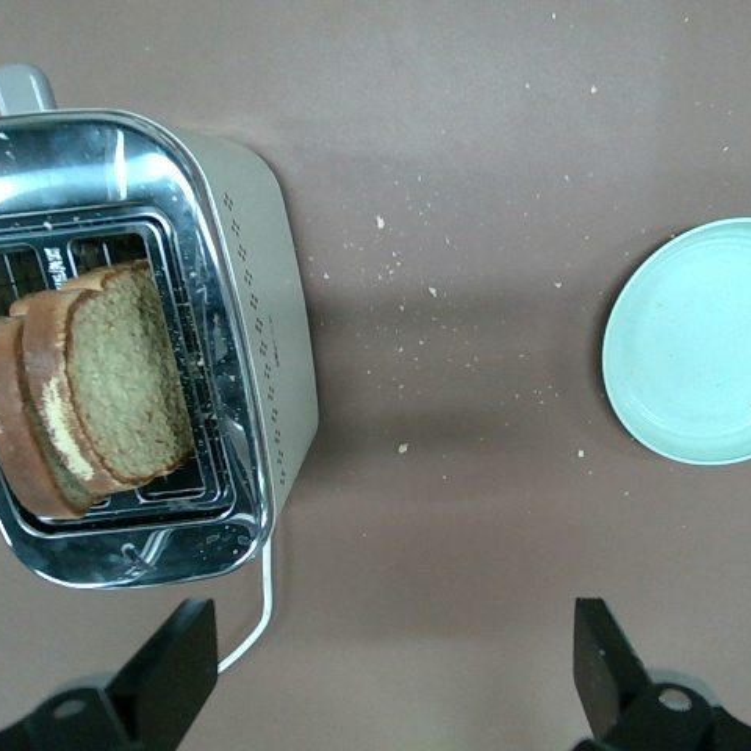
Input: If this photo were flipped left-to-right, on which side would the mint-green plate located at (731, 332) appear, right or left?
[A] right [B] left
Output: B
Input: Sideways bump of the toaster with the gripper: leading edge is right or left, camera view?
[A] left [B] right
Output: A
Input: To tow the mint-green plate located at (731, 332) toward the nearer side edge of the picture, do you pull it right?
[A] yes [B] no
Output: A
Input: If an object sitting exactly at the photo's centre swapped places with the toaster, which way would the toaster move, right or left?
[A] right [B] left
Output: A
